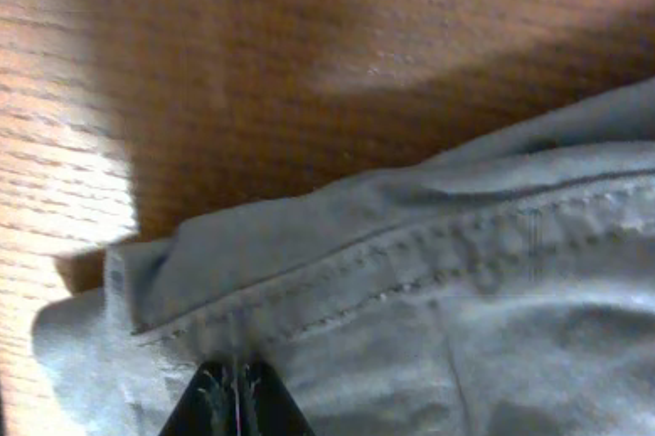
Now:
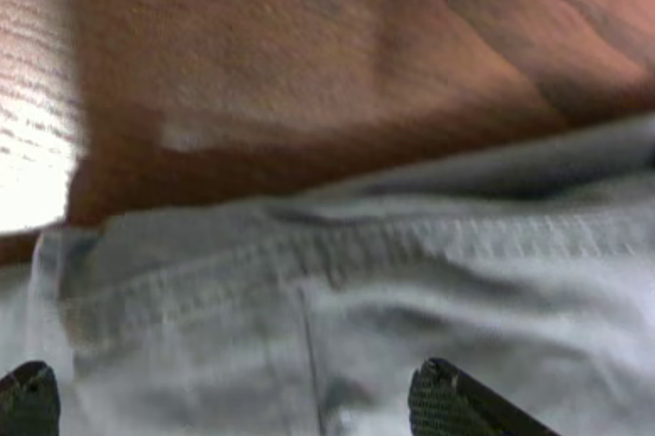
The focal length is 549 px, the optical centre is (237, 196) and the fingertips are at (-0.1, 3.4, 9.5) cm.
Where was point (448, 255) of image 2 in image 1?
out of view
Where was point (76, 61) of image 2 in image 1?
[109, 42]
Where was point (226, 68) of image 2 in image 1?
[300, 12]
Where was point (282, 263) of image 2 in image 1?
[405, 265]
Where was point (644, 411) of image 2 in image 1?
out of view
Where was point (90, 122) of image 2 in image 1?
[140, 113]
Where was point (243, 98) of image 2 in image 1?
[331, 48]
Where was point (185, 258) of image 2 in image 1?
[277, 270]
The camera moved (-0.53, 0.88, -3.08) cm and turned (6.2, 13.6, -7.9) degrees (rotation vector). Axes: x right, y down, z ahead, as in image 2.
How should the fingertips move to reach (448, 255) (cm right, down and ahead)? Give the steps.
Same point in image 1: out of view, so can't triangulate
Depth ~ 13.0 cm
Right of the camera = (x - centre x) * depth / focal length = (448 - 237) * 13.0 / 549 = 5.0 cm
Down from the camera = (y - centre y) * depth / focal length = (255 - 196) * 13.0 / 549 = 1.4 cm
Offset = (right, down, depth) - fingertips = (5.0, 1.4, 13.0) - (-0.1, 3.4, 9.5) = (5.1, -2.0, 3.5) cm
Between the fingers? no
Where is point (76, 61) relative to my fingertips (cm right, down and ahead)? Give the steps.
Same point in image 1: (109, 42)
Lens distortion: small
Without the rotation = (109, 42) rotated by (-6.2, -13.6, 7.9) degrees = (-13, 68)
Shift in x = -13 - 76 = -89 px
Pixels from centre = -13 - 237 = -250 px
Depth = (focal length * move right - pixels from centre * move ahead) / shift = (549 * (-0.53) - (-250) * (-3.08)) / (-89) = (-290.97 - 770) / (-89) = -1060.97 / (-89) = 11.9 cm
Right of the camera = (x - centre x) * depth / focal length = (76 - 237) * 11.9 / 549 = -3.5 cm
Down from the camera = (y - centre y) * depth / focal length = (61 - 196) * 11.9 / 549 = -2.9 cm
Offset = (right, down, depth) - fingertips = (-3.5, -2.9, 11.9) - (-0.1, 3.4, 9.5) = (-3.4, -6.3, 2.4) cm
Between the fingers? no
